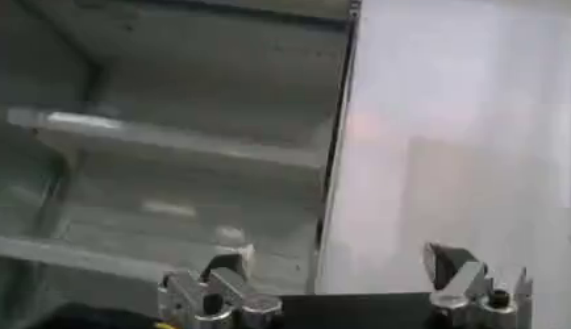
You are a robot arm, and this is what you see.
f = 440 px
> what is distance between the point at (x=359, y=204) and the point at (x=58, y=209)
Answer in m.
~1.06 m
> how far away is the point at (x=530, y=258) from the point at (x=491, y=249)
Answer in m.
~0.16 m
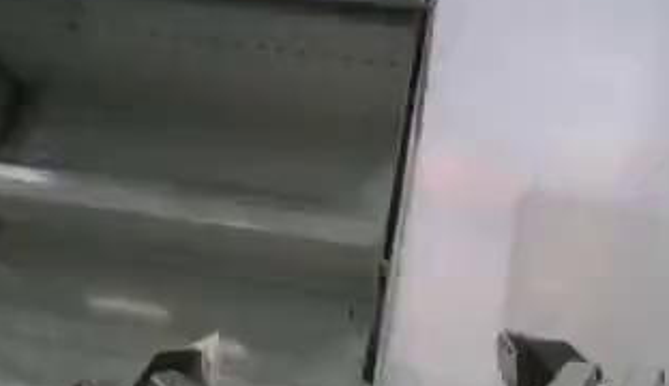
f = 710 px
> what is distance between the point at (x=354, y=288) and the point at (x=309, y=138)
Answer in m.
~0.37 m
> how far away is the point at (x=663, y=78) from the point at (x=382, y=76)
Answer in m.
~0.86 m
